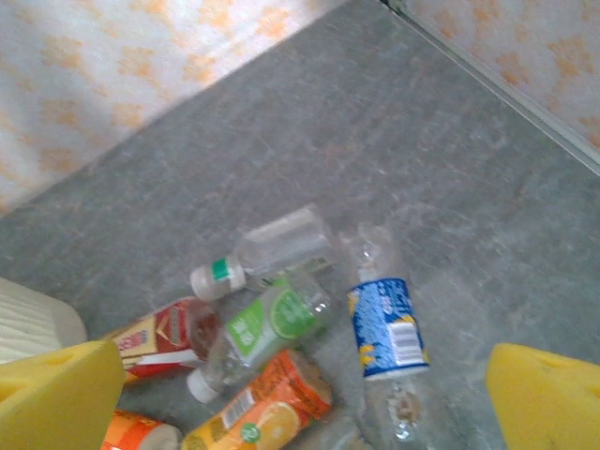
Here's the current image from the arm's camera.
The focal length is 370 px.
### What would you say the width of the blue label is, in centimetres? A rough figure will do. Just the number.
5

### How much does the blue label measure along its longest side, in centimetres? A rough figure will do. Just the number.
7

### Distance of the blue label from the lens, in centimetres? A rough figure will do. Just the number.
30

